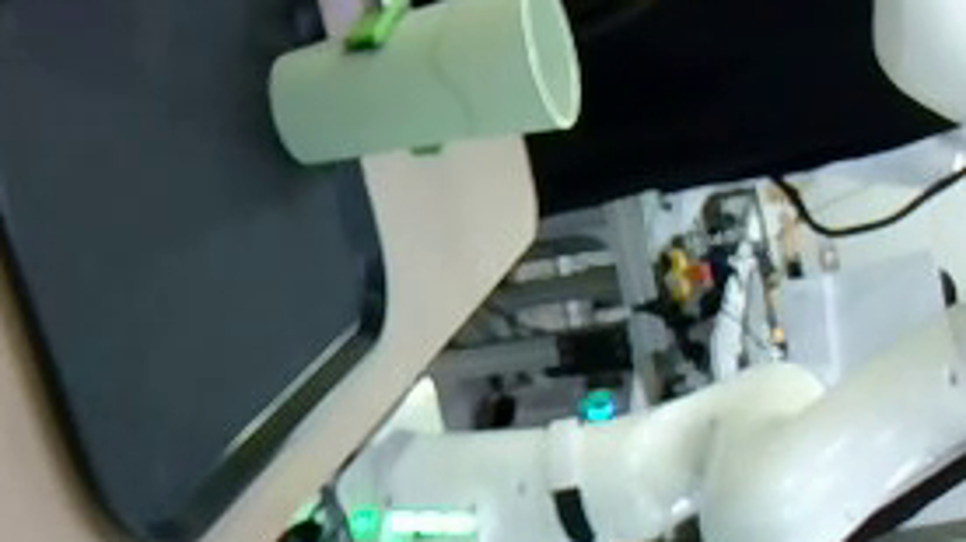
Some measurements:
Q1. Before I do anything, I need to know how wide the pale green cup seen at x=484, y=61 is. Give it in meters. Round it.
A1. 0.08 m.

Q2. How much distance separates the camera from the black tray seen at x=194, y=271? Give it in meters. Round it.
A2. 0.61 m.

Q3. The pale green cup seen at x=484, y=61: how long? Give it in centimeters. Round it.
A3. 17 cm.

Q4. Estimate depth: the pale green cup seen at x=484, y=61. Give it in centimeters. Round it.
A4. 64 cm.

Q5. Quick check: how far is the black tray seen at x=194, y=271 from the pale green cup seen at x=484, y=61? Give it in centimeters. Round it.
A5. 18 cm.

